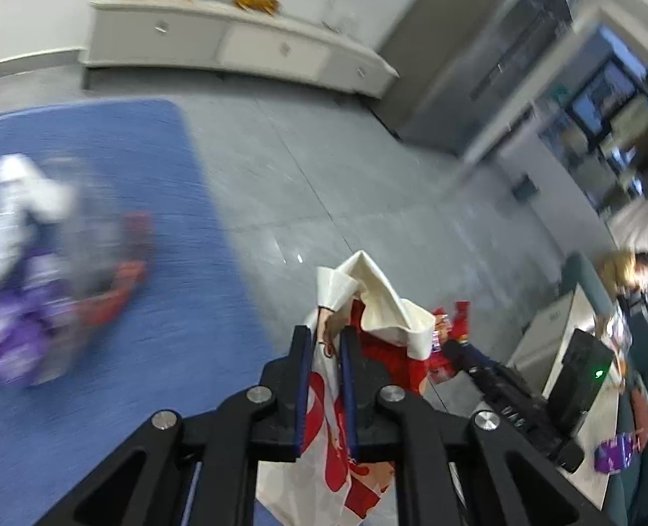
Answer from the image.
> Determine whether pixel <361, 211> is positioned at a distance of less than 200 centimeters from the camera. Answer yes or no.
Yes.
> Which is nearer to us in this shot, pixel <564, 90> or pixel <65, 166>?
Pixel <65, 166>.
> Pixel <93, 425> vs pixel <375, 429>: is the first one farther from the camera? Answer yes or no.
Yes.
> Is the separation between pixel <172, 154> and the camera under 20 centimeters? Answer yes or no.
No.
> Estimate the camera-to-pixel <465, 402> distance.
95.6 centimeters.
